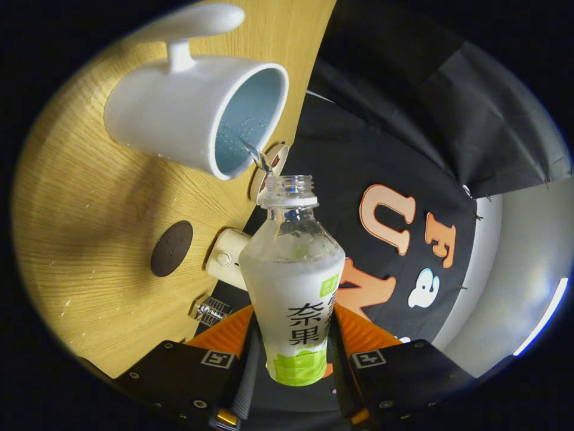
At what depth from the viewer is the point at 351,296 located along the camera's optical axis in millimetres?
635

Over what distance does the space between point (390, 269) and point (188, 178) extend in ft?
2.587

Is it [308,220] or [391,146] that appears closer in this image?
[308,220]

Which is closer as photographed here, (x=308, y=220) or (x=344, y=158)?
(x=308, y=220)

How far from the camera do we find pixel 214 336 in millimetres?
86

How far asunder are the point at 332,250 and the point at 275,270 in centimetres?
3.0

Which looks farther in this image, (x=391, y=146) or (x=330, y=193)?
(x=391, y=146)

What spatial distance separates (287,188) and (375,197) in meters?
0.784

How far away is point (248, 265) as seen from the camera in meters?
0.092

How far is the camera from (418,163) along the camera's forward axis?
895 mm

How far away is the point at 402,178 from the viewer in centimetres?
84.1

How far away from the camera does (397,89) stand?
640 millimetres

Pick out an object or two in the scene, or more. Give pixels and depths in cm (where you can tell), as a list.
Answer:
- frosted juice bottle (294, 287): 8.5 cm
- round coaster (274, 157)
- dark disc (171, 248)
- small white cylinder (228, 257): 41.5 cm
- clear cap (211, 309)
- white cup (171, 120)

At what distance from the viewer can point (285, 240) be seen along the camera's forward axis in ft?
0.307

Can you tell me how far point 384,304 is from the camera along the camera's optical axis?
65.9cm

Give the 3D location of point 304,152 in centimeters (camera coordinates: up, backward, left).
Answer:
(29.8, -77.4, -6.8)

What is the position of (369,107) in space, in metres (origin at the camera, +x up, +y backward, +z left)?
(0.636, -0.788, -0.407)

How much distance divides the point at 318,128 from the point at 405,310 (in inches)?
41.22
